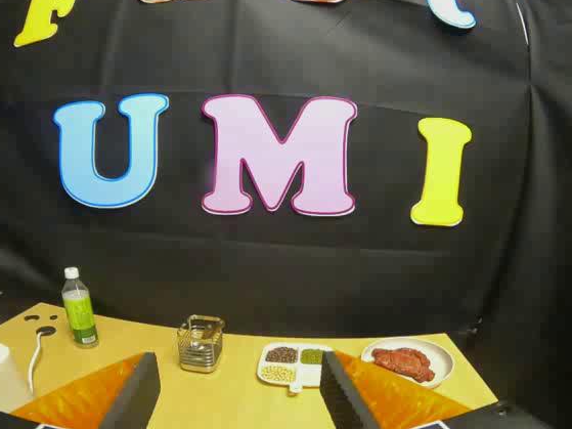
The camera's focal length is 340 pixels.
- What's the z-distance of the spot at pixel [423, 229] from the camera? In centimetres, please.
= 79
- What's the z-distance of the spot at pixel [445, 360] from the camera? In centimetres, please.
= 57
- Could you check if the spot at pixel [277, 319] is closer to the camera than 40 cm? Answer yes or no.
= No.
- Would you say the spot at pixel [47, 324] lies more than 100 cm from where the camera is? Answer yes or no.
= No.
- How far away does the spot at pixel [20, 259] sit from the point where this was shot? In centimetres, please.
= 78
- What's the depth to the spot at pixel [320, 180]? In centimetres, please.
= 76
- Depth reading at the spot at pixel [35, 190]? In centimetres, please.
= 75
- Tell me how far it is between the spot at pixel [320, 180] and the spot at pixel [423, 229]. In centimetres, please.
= 30
